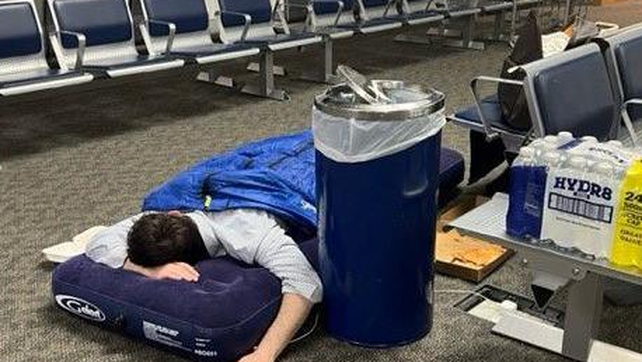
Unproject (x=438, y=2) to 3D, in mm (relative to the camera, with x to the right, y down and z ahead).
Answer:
(1128, -1724, 7084)

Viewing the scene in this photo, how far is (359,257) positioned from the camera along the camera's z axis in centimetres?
203

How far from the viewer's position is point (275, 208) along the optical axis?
7.41ft

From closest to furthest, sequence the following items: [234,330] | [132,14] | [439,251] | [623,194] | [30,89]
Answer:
1. [623,194]
2. [234,330]
3. [439,251]
4. [30,89]
5. [132,14]

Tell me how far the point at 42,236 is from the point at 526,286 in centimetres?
185

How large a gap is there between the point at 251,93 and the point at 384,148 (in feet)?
11.2

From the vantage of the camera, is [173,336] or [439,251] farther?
[439,251]

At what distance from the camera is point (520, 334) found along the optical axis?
7.15ft

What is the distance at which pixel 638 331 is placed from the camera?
2221 mm

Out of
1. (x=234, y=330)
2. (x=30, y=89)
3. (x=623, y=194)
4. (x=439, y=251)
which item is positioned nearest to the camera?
(x=623, y=194)

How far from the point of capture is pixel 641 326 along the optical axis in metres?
2.25

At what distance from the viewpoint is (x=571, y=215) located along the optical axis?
5.69ft

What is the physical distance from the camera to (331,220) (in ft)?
6.66

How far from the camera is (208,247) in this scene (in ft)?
7.36

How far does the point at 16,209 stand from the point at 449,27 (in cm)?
563

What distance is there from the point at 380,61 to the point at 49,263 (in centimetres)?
446

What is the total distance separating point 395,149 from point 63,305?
45.2 inches

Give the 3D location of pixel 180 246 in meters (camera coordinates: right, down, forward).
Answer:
(-0.41, 0.19, 2.15)

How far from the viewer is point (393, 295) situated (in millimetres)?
2075

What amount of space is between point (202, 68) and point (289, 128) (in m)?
1.67

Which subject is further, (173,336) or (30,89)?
(30,89)

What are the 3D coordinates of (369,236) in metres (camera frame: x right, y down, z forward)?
(0.13, 0.15, 2.00)

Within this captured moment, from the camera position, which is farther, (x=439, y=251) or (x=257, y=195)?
(x=439, y=251)
